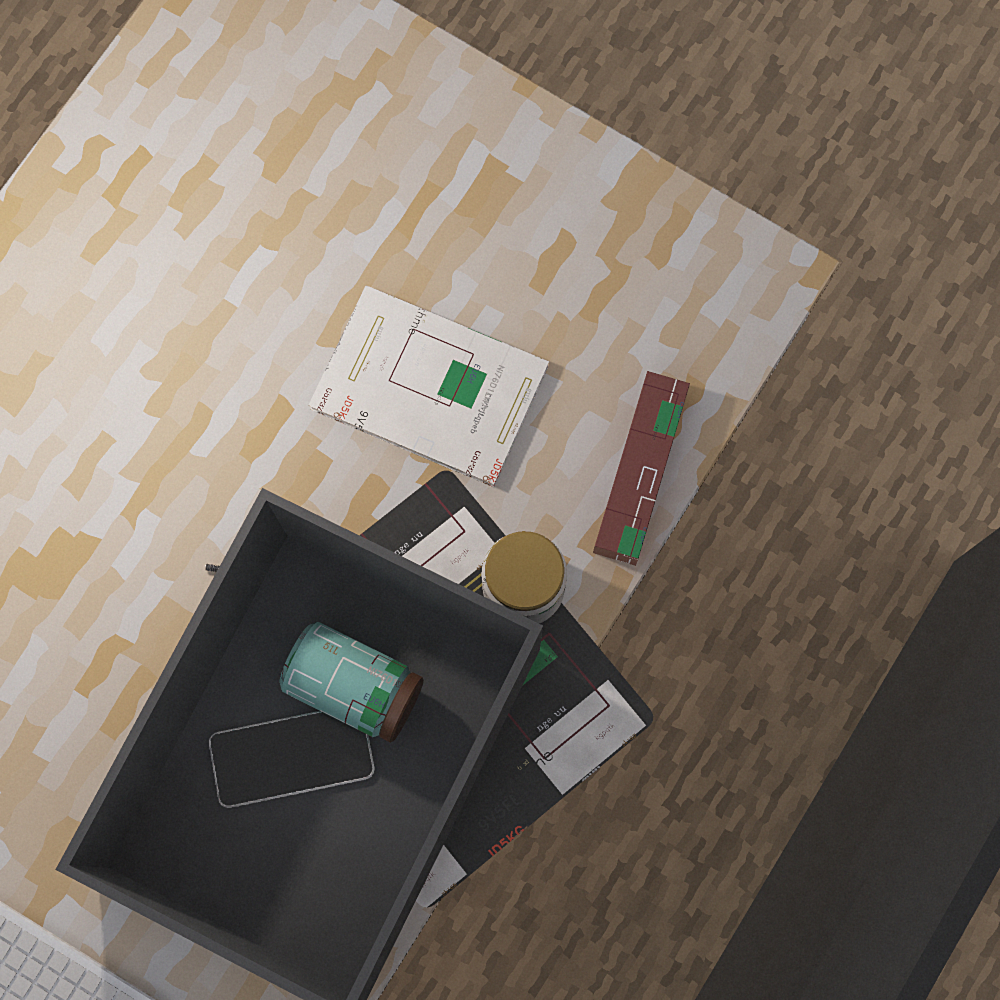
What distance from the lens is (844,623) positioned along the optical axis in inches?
101.93

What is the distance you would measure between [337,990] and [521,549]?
1.526 ft

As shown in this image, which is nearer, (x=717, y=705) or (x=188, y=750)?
(x=188, y=750)

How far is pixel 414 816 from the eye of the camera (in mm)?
1758

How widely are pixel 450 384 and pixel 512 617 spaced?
32.2 centimetres

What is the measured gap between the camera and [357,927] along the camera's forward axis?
1.734 m

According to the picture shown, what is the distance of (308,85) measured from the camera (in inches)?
76.41

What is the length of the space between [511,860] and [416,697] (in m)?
0.829

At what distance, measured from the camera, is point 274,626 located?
1.802 m

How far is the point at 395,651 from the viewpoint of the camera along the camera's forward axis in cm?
179.6

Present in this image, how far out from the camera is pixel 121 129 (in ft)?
6.331

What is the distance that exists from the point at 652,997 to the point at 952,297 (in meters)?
1.157

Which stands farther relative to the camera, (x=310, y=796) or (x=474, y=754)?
(x=310, y=796)

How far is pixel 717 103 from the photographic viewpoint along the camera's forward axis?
2.776 meters

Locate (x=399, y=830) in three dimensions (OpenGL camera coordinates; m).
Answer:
(-0.102, -0.334, -1.755)

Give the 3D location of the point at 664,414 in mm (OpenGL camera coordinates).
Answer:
(172, 90, -1816)

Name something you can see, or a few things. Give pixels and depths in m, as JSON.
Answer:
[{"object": "box", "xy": [641, 468], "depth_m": 1.804}, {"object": "jar", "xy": [525, 575], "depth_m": 1.717}]

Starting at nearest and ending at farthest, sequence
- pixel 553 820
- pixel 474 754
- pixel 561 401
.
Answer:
pixel 474 754, pixel 561 401, pixel 553 820
